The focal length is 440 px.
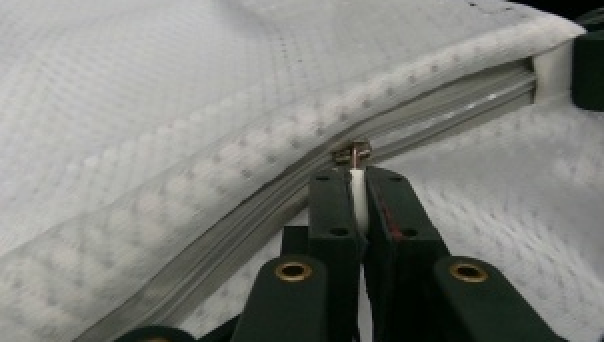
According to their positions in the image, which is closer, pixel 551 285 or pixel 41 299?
pixel 41 299

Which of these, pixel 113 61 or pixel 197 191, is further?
pixel 113 61

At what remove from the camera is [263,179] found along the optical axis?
99 millimetres

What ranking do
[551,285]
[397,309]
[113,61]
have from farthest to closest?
[113,61] → [551,285] → [397,309]

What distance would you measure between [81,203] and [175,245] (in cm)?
7.1

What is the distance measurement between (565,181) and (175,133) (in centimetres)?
14.5

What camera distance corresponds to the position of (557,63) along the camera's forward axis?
0.127 metres

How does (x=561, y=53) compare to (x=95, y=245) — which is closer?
(x=95, y=245)

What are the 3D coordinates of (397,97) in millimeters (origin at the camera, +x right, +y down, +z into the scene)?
(22, -17, 101)

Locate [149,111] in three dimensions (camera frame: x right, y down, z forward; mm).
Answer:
(-66, -26, 191)

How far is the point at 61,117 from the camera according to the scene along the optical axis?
0.181m

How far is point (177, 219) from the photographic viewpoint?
94 mm

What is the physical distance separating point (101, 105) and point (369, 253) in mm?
150

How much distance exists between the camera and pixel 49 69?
0.203m

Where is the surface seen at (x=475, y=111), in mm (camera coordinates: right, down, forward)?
(49, -17, 122)

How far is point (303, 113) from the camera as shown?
0.098 meters

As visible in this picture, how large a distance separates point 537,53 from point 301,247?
0.092m

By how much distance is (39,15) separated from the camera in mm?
237

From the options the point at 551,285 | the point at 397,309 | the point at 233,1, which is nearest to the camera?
the point at 397,309

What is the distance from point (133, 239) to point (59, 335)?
24mm

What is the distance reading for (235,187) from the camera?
9.7 centimetres

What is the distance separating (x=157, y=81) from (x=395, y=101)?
0.468 feet

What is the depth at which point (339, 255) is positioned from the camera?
0.077 metres
